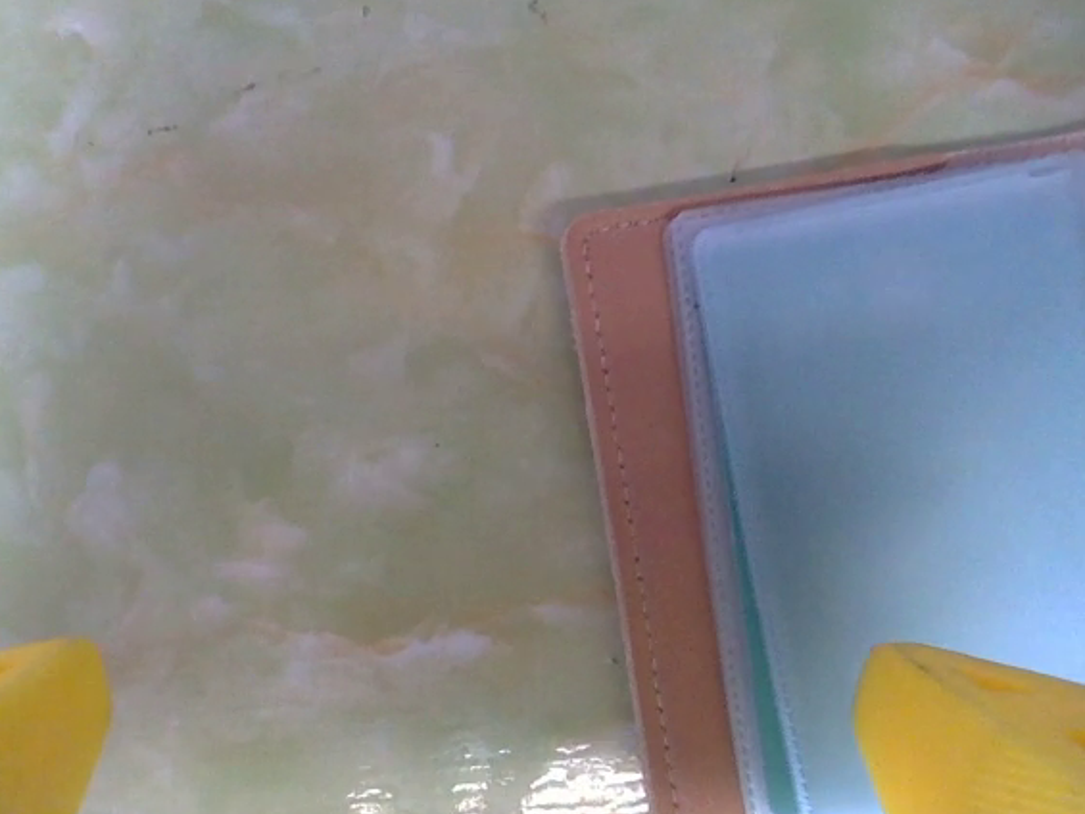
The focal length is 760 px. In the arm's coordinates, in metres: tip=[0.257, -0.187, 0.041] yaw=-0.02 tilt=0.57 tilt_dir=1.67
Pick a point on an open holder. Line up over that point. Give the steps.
Open holder: at (621, 515)
Spot straight below the gripper: (493, 587)
Gap right in the image ≈ 0.021 m
Gap up in the image ≈ 0.012 m
Image right, in the arm's axes = (cos(yaw), sin(yaw)) = (cos(-0.02), sin(-0.02)) = (1.000, -0.020)
Image up, in the arm's axes = (-sin(yaw), cos(yaw)) = (0.020, 1.000)
Move = gap right × image right + gap up × image up = 0.021 × (1.000, -0.020) + 0.012 × (0.020, 1.000) = (0.021, 0.012) m
Goal = tip + move = (0.257, -0.187) + (0.021, 0.012) = (0.278, -0.175) m
Length of the move = √(0.021² + 0.012²) = 0.024 m
Lined up before the move (within 0.02 m)? 0.024 ≥ 0.02, so no
